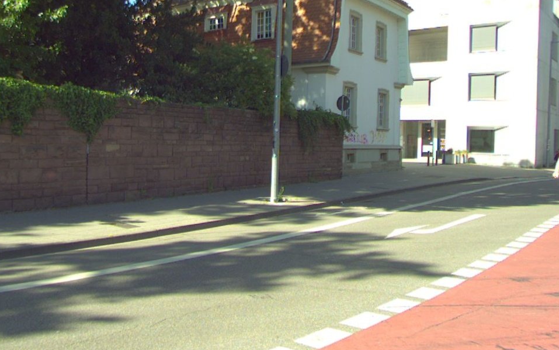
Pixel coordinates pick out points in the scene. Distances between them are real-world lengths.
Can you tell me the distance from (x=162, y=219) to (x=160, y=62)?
6.47 m

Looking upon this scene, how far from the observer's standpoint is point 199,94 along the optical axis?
17.7 m

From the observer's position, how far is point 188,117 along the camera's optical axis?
15.3 metres

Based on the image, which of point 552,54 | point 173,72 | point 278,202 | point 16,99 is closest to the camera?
point 16,99

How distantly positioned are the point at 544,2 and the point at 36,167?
129 feet

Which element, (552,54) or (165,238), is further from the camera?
(552,54)

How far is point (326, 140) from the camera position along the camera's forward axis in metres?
22.3

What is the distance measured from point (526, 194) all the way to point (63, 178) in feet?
47.0

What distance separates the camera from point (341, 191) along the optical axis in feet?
59.2

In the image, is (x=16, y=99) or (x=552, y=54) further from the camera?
(x=552, y=54)

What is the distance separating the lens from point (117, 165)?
13079 millimetres

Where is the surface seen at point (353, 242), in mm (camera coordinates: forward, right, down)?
(9594, 1117, 1016)

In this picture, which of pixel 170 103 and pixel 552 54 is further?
pixel 552 54

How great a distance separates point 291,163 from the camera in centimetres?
2017

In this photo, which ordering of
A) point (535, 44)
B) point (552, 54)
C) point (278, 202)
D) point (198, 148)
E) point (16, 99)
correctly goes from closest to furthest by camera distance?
point (16, 99) < point (278, 202) < point (198, 148) < point (535, 44) < point (552, 54)

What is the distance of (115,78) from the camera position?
56.9ft

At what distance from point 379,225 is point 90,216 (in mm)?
5553

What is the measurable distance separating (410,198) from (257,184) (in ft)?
14.6

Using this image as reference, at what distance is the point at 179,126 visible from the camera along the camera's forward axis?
14932 mm

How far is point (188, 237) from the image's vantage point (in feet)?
32.3

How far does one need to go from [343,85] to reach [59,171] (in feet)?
52.3

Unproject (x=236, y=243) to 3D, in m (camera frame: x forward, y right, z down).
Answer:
(9.30, -0.70, 1.04)

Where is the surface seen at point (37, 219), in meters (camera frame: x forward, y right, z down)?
(10.01, -4.38, 0.80)
